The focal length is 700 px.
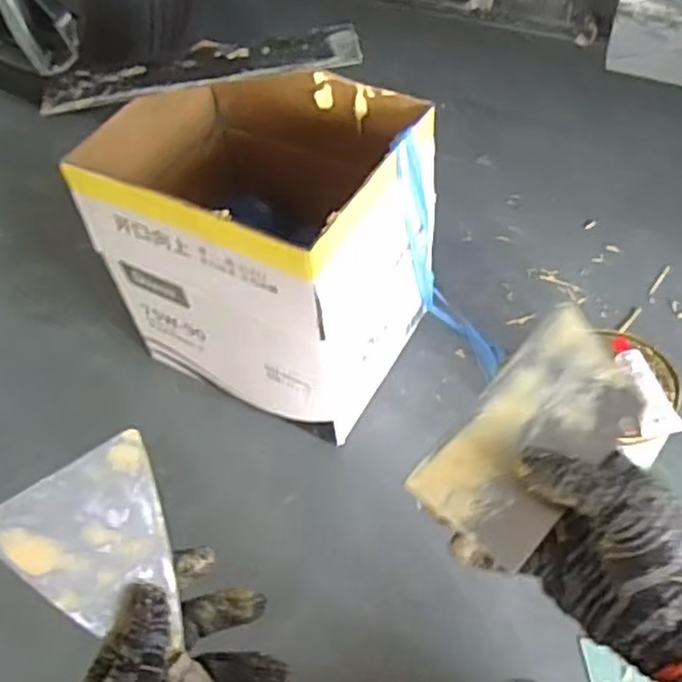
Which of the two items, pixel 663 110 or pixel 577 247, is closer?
pixel 577 247

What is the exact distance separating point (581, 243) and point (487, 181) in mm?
224

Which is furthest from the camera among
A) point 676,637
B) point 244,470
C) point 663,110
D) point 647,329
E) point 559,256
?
point 663,110

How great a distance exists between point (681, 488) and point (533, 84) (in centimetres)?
75.9

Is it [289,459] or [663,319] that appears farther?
[663,319]

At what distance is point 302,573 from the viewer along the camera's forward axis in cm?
84.4

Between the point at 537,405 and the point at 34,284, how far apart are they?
1038 millimetres

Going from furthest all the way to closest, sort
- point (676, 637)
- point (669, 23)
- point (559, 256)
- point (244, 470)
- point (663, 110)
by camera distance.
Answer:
point (663, 110) → point (559, 256) → point (244, 470) → point (669, 23) → point (676, 637)

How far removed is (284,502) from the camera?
894 mm

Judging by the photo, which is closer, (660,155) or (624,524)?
(624,524)

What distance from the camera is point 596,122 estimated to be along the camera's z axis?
1251 millimetres

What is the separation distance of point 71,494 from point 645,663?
0.310 meters

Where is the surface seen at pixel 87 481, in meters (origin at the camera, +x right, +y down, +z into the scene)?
(-0.138, 0.077, 0.383)

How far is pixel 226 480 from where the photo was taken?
909mm

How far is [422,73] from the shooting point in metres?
1.405

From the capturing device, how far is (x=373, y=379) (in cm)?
95.8

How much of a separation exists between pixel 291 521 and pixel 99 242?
41.5cm

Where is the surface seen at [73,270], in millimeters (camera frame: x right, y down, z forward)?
(-461, -121, 1212)

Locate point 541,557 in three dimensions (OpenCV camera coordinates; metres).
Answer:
(0.109, 0.118, 0.382)

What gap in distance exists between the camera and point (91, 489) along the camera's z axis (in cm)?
38.3

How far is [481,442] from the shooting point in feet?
1.285

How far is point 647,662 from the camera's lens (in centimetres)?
35.4

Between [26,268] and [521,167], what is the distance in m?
0.895
